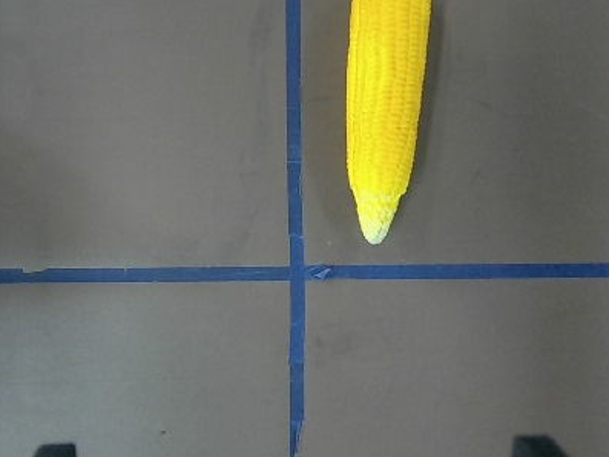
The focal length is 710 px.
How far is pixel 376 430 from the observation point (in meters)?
0.496

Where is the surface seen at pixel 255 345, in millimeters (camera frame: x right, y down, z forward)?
(-34, 80, 489)

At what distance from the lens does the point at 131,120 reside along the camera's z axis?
477 millimetres

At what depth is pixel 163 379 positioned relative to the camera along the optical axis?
48.6 centimetres

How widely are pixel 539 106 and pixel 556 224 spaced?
0.080m

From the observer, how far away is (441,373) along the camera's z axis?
0.497 meters

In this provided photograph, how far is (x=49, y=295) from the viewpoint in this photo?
478mm

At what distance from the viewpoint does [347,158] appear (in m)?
0.464

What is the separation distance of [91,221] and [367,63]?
212 millimetres

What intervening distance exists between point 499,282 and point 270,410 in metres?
0.177

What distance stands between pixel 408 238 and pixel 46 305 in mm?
252

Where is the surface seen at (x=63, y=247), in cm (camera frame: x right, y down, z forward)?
(-16.5, 1.3, 47.7)

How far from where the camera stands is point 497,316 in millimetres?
498

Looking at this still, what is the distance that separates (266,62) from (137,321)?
0.650 feet

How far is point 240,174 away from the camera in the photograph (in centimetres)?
48.3

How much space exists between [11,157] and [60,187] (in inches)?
1.58

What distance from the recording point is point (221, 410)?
19.25 inches

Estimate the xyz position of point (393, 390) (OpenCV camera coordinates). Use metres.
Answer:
(0.060, 0.110, 0.496)
